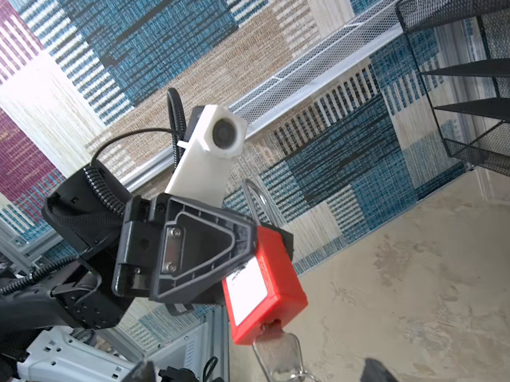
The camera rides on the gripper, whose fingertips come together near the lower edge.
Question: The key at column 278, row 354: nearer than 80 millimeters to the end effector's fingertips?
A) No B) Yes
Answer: B

